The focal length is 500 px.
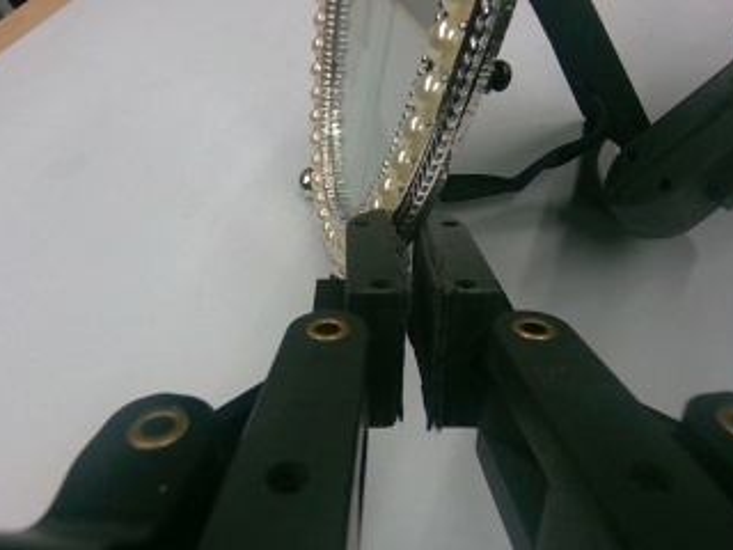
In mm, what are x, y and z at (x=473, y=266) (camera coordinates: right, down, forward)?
(19, -1, 87)

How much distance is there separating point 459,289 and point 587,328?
86 mm

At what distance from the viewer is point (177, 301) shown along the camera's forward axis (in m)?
0.180

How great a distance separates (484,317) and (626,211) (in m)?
0.068

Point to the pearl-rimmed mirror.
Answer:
(399,95)

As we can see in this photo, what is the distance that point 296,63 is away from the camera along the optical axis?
259 mm

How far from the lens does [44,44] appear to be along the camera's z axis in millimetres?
320

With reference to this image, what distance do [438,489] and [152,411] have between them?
89mm

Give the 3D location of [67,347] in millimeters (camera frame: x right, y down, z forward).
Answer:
(-106, 26, 175)

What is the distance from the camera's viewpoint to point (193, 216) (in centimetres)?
20.4

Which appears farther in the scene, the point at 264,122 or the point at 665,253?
the point at 264,122

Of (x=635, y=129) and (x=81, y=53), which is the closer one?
(x=635, y=129)

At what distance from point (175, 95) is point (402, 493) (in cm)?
22.7

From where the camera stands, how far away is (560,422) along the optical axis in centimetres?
5.7

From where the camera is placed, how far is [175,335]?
17.1cm

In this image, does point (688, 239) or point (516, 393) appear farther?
point (688, 239)

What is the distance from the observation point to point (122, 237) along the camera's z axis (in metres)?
0.204

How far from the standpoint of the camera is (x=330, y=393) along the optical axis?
63mm
